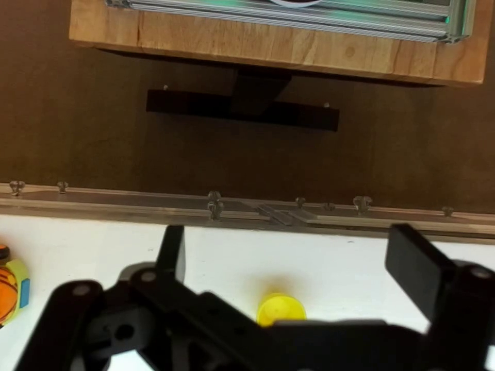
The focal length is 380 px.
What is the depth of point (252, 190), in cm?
135.9
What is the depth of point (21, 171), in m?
1.359
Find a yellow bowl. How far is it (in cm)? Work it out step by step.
Pixel: (279, 307)
Endpoints: (257, 311), (301, 304)
Size in the image = √((301 − 257)² + (311 − 304)²) = 45 px
Actual size ≈ 5.3 cm
Depth = focal length × actual size / size in the image = 380 × 5.3 / 45 = 44.8 cm
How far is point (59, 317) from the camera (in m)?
0.097
